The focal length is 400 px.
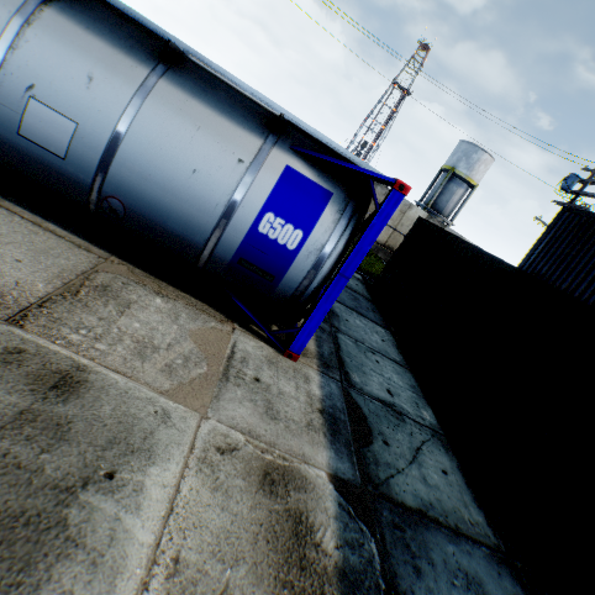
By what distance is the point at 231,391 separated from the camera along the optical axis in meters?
4.60

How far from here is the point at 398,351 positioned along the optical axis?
927 centimetres

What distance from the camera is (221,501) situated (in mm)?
3347

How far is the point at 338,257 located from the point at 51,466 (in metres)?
3.85

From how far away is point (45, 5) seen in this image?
4567 mm

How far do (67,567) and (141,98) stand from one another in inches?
184

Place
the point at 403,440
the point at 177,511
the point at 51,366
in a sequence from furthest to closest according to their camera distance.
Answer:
the point at 403,440, the point at 51,366, the point at 177,511

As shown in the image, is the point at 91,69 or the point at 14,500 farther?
the point at 91,69

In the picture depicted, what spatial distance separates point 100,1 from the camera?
4.98 metres

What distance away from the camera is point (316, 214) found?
5.32m

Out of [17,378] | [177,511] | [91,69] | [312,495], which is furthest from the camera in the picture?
[91,69]

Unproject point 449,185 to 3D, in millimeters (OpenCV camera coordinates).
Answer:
(15670, -11546, 38752)

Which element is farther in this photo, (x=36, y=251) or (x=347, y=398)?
(x=347, y=398)

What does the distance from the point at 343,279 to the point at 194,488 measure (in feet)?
10.5

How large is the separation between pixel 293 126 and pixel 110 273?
10.6 feet

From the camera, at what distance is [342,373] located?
660 cm

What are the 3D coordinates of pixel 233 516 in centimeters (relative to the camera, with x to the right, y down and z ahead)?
(-48, 169, 329)

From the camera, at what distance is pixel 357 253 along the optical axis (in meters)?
5.43

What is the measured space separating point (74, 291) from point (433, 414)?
19.8ft

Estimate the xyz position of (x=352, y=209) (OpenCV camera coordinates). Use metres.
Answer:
(0.78, -1.25, 5.40)

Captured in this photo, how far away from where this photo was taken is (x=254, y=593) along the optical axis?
2.89m

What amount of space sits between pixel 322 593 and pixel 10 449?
2.42 metres

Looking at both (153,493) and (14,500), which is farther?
(153,493)
